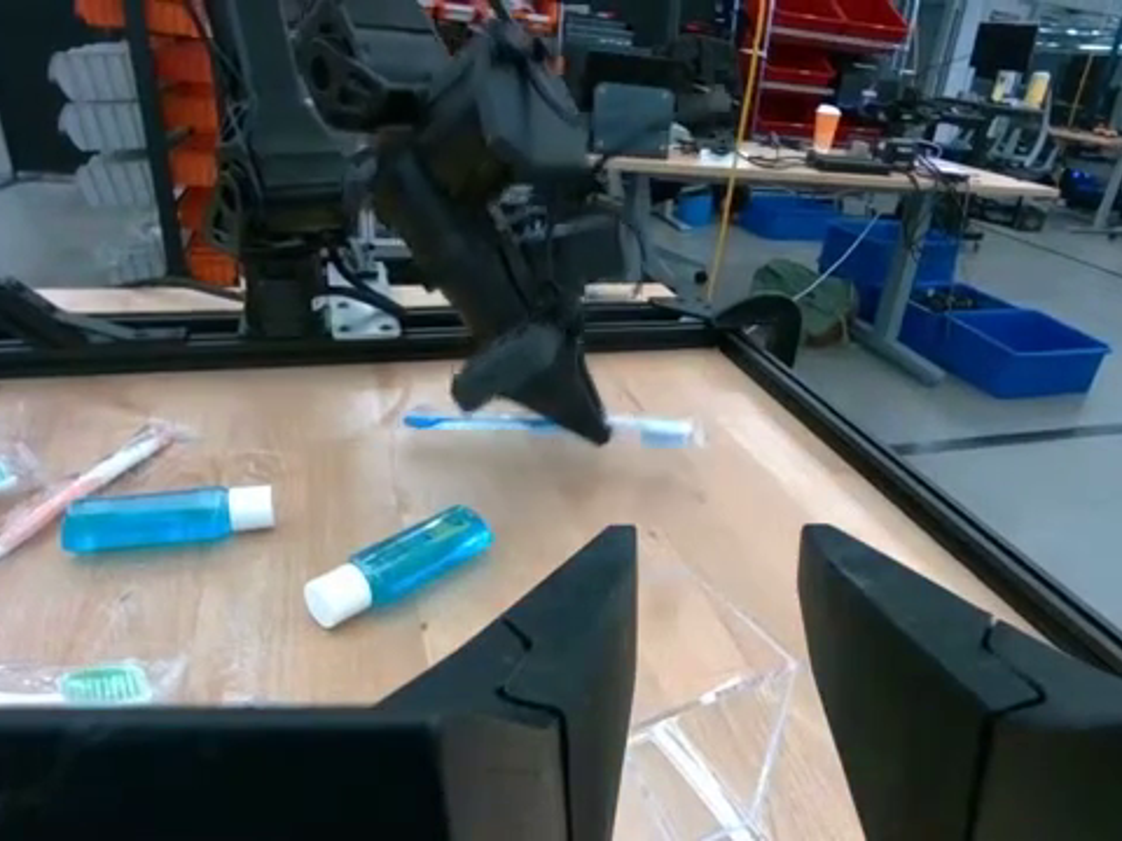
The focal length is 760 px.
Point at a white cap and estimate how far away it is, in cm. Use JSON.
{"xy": [337, 594], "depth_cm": 33.4}
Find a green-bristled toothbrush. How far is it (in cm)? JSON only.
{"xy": [108, 685], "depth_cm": 29.4}
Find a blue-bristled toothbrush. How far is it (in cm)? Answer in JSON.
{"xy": [658, 431], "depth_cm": 52.0}
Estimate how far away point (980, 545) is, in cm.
42.3
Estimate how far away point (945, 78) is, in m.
4.86
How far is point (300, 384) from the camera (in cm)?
54.2
